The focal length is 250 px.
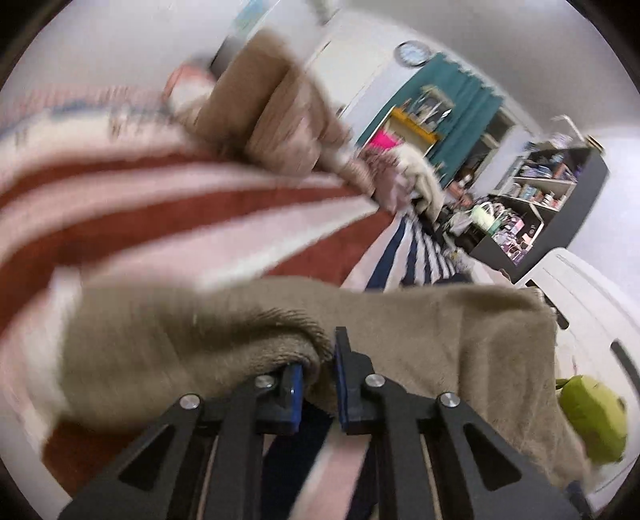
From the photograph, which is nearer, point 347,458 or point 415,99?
point 347,458

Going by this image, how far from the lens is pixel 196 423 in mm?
56

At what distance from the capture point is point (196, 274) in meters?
0.20

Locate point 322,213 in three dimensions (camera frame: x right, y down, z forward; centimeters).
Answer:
(0.6, -11.9, 50.9)

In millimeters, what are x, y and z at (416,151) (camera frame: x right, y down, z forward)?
(756, -926, 1659)

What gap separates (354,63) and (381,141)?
1282 mm

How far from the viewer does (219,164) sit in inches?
15.41

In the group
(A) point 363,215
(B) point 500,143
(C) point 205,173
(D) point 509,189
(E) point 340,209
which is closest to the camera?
(C) point 205,173

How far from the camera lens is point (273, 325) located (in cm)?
11.4

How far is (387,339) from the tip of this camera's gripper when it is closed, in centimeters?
12.0

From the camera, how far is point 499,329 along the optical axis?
24.3cm

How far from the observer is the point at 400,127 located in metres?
2.35

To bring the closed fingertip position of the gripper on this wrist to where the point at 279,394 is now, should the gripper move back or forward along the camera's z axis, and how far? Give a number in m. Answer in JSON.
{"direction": "back", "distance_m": 0.054}

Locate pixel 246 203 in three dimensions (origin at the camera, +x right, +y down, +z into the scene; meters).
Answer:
(-0.109, -0.098, 0.344)

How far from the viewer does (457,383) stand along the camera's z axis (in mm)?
208

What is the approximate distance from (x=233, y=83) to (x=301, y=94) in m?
0.13

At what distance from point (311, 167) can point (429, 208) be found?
1.44 m

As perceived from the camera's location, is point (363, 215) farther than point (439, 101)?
No

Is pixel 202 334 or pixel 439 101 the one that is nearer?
pixel 202 334

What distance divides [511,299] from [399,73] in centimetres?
323.9

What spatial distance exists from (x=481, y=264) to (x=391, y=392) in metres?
1.46

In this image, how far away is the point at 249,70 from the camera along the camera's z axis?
309 millimetres

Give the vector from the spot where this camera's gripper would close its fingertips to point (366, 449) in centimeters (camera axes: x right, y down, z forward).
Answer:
(3.8, 11.1, 2.7)

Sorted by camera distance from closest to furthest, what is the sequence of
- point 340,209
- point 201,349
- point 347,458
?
1. point 201,349
2. point 347,458
3. point 340,209

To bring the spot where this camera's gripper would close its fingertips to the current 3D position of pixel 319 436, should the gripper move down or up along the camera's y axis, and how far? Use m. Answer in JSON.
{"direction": "down", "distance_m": 0.086}

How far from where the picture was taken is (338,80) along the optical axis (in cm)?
247.5
